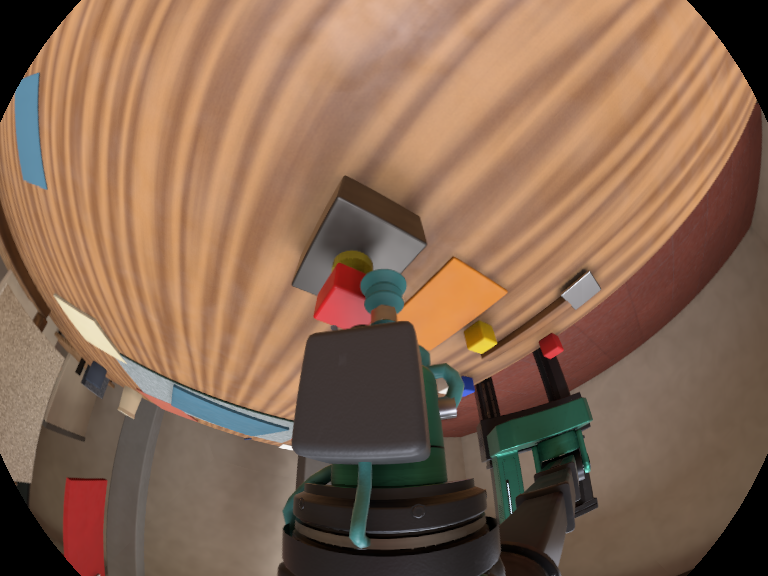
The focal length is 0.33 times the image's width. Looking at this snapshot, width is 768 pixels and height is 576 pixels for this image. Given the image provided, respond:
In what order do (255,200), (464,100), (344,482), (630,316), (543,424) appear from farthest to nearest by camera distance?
(630,316), (543,424), (255,200), (464,100), (344,482)

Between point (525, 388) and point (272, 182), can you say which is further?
point (525, 388)

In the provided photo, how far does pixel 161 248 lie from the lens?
0.667 feet

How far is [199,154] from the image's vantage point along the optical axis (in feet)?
0.47

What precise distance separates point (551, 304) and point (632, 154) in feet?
0.70

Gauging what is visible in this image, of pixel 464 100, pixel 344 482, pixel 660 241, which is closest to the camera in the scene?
pixel 344 482

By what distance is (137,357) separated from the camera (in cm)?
42.7

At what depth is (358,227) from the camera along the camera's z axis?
0.521ft

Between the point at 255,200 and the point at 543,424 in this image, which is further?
the point at 543,424

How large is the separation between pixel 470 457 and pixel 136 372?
573.5 centimetres

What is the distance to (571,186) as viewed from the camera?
169 millimetres

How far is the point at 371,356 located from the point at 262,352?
1.171 ft

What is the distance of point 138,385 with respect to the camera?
24.34 inches

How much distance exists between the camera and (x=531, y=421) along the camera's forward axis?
59.8 cm

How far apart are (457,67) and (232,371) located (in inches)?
21.67

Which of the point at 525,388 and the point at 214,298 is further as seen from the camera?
the point at 525,388

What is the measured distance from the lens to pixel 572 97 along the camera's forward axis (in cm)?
11.3

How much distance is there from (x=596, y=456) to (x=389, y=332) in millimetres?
4709

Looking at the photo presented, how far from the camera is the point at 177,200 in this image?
0.17 m

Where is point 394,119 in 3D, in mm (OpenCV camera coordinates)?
(7, -112, 142)

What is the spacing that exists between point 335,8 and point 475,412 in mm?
4000

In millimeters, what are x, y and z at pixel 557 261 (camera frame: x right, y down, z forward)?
(192, -29, 232)

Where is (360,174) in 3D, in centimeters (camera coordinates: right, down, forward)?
(-1.7, -8.3, 17.1)
